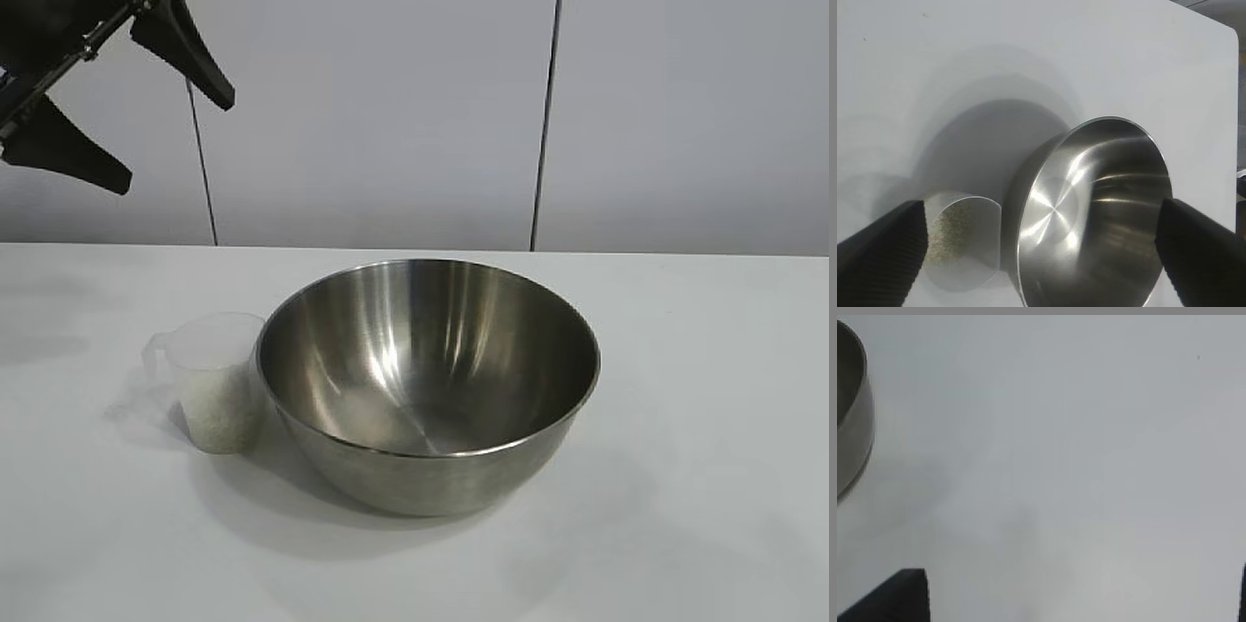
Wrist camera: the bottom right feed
the point at column 1163, row 576 depth from viewpoint ... 362 mm
point-to-point distance the point at column 1141, row 494–the point at column 985, row 429 ... 154 mm
the point at column 985, row 429 depth estimate ... 471 mm
